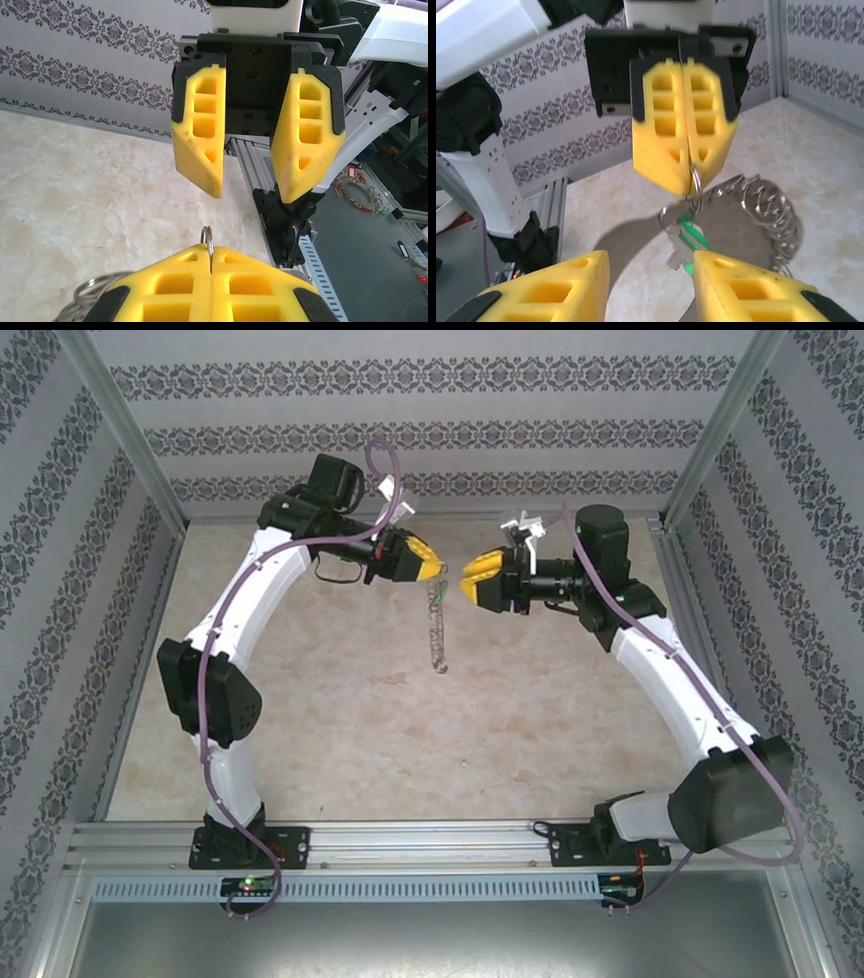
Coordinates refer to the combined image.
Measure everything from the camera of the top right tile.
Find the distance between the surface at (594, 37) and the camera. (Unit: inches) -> 5.6 in.
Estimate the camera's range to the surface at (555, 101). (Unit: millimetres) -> 716 mm.
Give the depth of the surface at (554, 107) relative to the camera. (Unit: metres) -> 0.723 m.
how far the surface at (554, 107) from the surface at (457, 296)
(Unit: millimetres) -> 500 mm.
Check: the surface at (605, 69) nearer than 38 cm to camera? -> Yes.
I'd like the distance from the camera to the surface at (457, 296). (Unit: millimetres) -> 586 mm.
